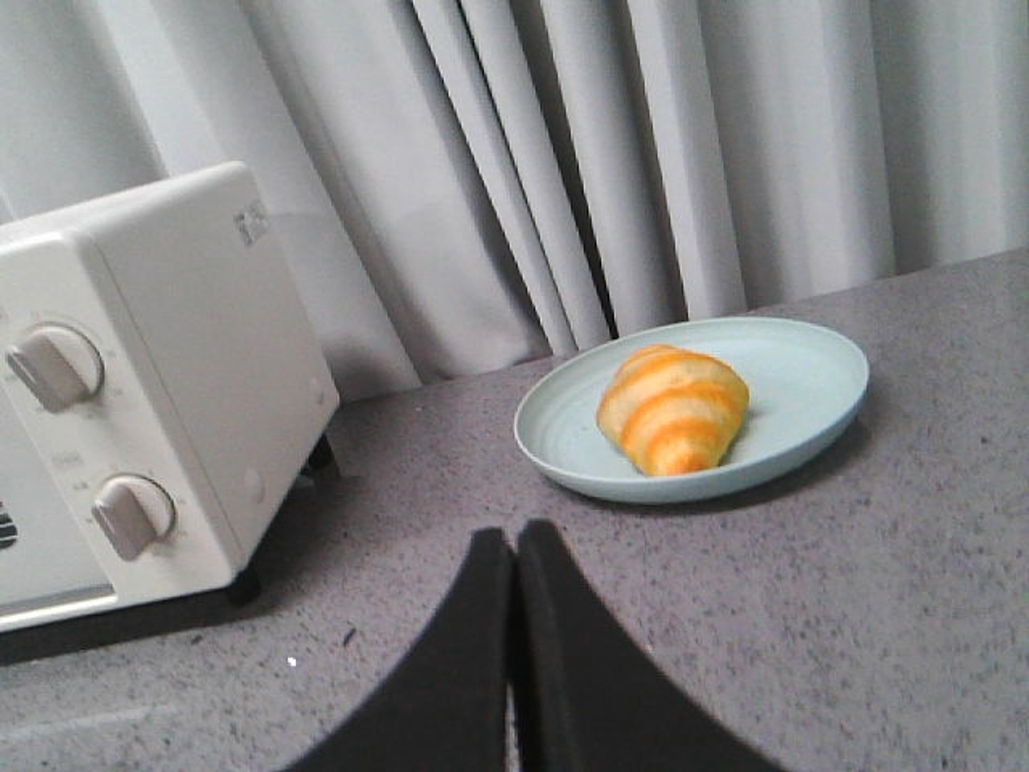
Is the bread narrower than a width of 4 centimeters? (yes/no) no
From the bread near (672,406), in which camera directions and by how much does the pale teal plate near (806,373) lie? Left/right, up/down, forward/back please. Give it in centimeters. right: 9.1 centimeters; up: 1.7 centimeters; forward: 5.9 centimeters
